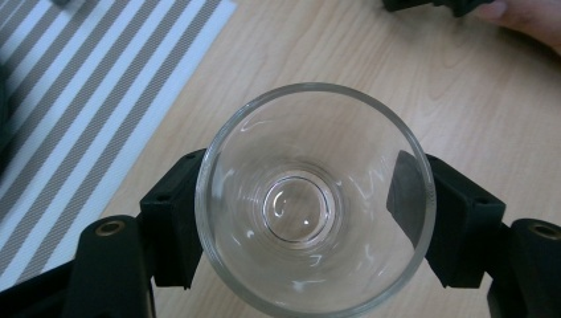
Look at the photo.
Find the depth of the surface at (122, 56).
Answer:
9.0 inches
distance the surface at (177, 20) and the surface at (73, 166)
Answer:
5.5 inches
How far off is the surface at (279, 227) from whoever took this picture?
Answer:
6.9 inches
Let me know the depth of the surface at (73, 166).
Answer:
8.3 inches
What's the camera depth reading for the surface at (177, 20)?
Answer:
9.2 inches
